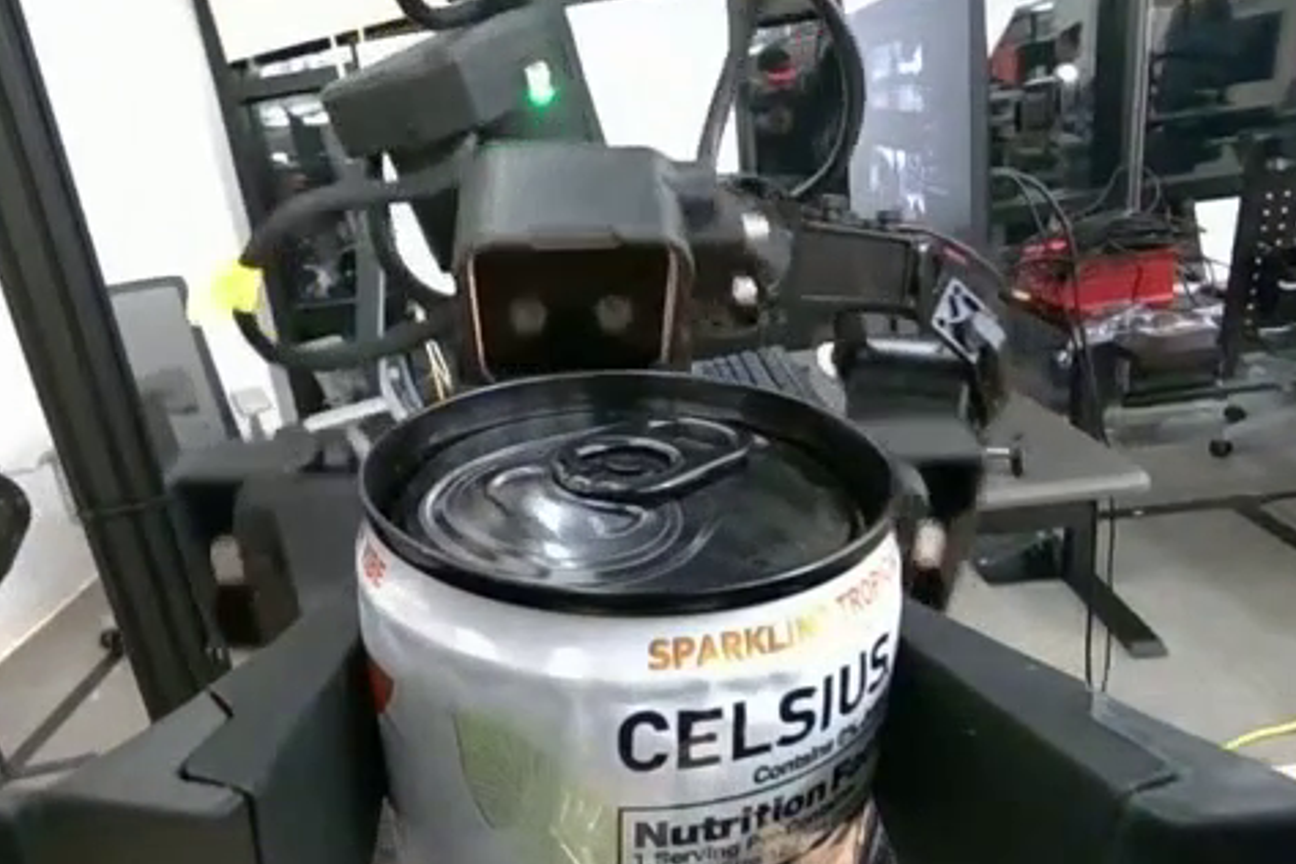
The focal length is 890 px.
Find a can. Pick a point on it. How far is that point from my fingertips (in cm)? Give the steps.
Where the fingertips would meet: pixel (641, 612), depth ≈ 10.9 cm
Can: pixel (632, 575), depth ≈ 7.6 cm
Ahead = object depth − fingertip depth = 7.6 − 10.9 = -3.3 cm
Right of the fingertips ≈ -0.4 cm
Down from the fingertips ≈ -0.9 cm
Total distance = √(ahead² + right² + down²) = √((-3.3)² + (-0.4)² + (-0.9)²) = 3.4 cm
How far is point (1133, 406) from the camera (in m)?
3.328
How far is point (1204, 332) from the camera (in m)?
1.939
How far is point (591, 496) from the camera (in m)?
0.089
